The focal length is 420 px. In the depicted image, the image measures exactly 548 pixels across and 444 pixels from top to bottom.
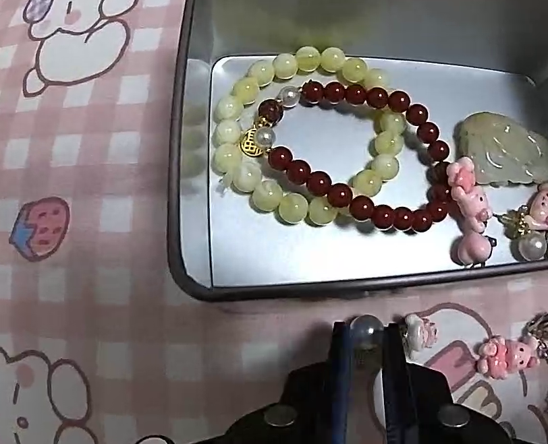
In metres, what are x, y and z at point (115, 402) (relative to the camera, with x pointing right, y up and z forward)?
(-0.055, -0.057, 0.119)

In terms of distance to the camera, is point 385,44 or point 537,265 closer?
point 537,265

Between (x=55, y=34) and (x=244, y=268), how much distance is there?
13.4 centimetres

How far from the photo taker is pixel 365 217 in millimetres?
125

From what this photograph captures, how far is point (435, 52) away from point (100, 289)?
0.15 metres

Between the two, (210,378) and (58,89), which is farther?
(58,89)

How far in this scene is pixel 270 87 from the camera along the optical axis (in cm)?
14.4

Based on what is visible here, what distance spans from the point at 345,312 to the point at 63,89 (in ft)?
0.45

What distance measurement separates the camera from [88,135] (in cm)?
14.1

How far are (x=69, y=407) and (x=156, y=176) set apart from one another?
8.5 centimetres

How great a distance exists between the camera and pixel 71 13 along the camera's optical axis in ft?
0.51

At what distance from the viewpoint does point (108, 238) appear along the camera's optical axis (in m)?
0.13

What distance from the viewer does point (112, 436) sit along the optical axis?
0.382 feet

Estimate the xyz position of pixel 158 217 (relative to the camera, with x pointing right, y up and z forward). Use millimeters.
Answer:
(-39, 2, 135)

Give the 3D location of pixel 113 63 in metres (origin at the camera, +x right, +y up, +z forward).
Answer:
(-0.067, 0.062, 0.148)

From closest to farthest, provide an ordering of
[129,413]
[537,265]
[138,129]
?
[537,265]
[129,413]
[138,129]

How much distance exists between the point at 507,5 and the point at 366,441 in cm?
15.7

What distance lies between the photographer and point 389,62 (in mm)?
152

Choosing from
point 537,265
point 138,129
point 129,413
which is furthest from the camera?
point 138,129

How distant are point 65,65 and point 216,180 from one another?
0.286ft

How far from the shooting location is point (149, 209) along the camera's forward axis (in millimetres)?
135

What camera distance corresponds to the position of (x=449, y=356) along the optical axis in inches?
4.99
